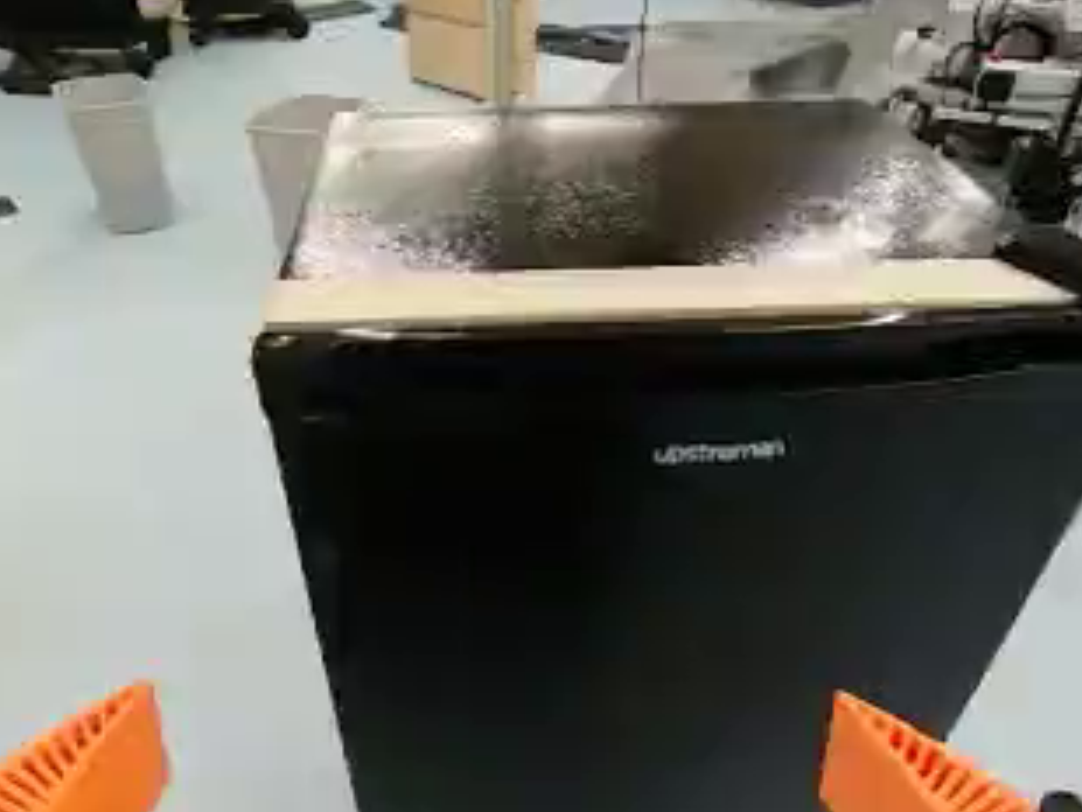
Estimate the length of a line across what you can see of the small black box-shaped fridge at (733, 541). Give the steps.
True size ≈ 45.9 cm
Opposite edges: (302, 563), (1068, 524)
Size in the image = √((1068 − 302)² + (563 − 524)²) = 767 px
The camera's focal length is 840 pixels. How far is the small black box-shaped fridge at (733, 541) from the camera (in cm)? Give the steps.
Depth = focal length × true size ÷ size in the image = 840 × 45.9 ÷ 767 = 50.3 cm
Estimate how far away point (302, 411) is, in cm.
42.3
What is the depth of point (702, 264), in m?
0.480
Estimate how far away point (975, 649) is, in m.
0.574
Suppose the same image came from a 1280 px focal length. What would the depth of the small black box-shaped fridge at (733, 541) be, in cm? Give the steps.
Depth = focal length × true size ÷ size in the image = 1280 × 45.9 ÷ 767 = 76.6 cm
